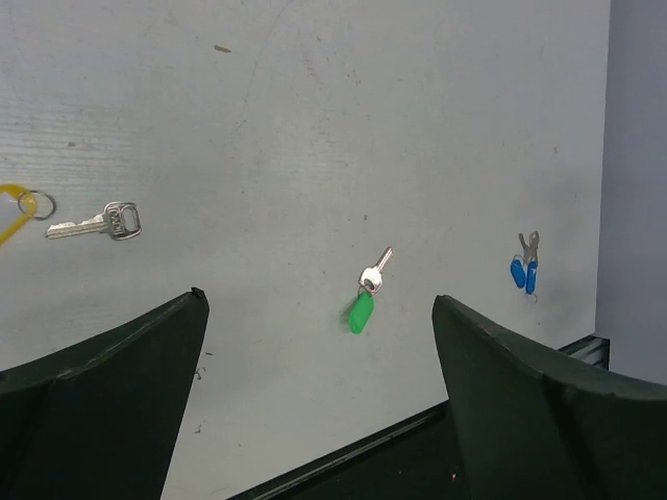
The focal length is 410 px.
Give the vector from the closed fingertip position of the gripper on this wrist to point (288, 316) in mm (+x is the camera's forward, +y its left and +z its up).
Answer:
(196, 31, -35)

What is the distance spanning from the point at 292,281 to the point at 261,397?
3.85 inches

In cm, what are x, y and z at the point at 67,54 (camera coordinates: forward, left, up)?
(24.1, 15.7, 11.9)

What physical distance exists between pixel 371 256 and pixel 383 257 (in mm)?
15

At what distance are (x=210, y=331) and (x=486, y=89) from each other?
0.42 meters

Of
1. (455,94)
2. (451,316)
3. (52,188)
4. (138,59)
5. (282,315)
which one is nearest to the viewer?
(451,316)

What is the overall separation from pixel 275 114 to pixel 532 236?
1.409ft

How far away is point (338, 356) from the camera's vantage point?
1.253 feet

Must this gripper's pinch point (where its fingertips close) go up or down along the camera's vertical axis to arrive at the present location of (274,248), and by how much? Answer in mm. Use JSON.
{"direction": "up", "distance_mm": 22}

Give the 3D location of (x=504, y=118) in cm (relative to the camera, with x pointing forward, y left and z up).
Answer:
(52.4, -22.3, 17.6)

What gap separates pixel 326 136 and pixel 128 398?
0.981 feet

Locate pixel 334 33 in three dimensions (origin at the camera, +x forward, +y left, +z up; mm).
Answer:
(356, -2, 193)

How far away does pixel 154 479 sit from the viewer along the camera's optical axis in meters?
0.11

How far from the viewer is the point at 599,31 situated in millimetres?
681

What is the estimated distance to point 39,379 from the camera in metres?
0.07

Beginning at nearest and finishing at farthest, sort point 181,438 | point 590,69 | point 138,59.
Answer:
point 138,59 < point 181,438 < point 590,69

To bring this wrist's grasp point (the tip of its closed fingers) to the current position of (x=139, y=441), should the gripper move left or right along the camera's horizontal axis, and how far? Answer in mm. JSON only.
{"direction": "left", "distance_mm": 42}

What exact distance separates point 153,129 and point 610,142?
0.81m

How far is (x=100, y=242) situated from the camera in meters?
0.26

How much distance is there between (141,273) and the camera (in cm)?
27.3

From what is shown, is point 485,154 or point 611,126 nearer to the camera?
point 485,154

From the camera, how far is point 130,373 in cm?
9.6

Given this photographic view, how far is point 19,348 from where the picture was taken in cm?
23.5

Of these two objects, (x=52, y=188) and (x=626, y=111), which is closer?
(x=52, y=188)

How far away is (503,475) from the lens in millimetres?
88

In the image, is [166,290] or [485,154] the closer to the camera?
[166,290]

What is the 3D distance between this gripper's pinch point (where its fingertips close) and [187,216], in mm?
176
